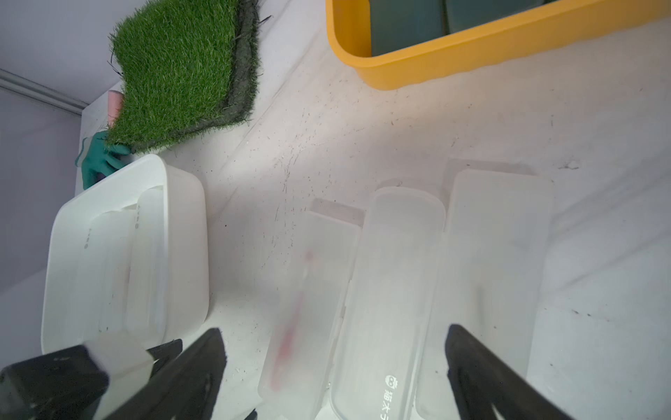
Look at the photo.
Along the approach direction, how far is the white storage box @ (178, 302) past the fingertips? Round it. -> 14cm.
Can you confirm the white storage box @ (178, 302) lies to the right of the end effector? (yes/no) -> No.
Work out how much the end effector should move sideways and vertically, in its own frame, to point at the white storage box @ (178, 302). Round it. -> 19cm left, 14cm down.
